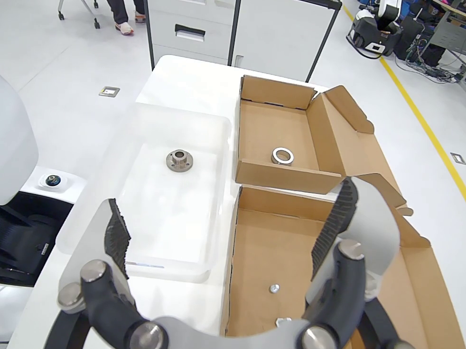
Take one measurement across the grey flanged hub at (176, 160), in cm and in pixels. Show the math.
True size ≈ 5.4 cm
Endpoints: (165, 160), (192, 160)
Apparent size = 192 − 165 = 27 px
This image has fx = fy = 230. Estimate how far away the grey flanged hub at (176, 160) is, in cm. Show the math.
Distance from the camera = focal length × true size / apparent size = 230 × 5.4 / 27 = 46.0 cm
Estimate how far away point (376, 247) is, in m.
0.086
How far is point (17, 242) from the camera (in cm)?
72.6
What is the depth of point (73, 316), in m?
0.076
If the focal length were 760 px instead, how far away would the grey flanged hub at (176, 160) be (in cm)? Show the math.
Distance from the camera = focal length × true size / apparent size = 760 × 5.4 / 27 = 152.0 cm
